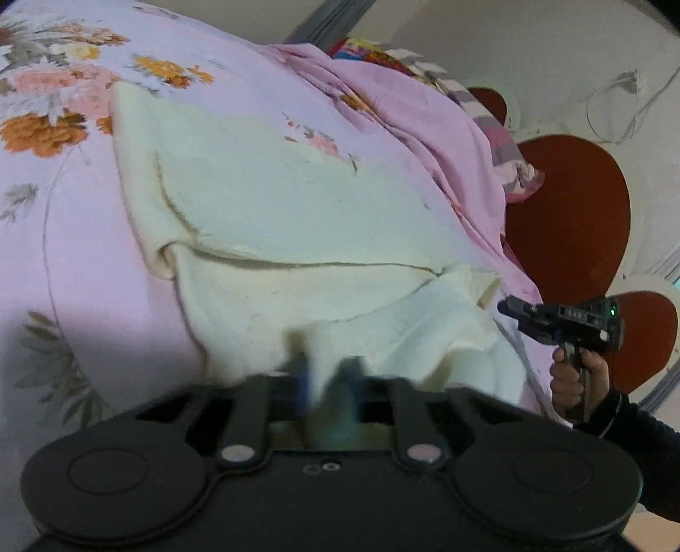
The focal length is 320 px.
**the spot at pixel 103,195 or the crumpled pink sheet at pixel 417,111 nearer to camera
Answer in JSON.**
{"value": "spot at pixel 103,195"}

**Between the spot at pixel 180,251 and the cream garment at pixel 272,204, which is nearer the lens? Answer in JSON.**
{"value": "spot at pixel 180,251"}

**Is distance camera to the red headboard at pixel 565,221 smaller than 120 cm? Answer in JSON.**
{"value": true}

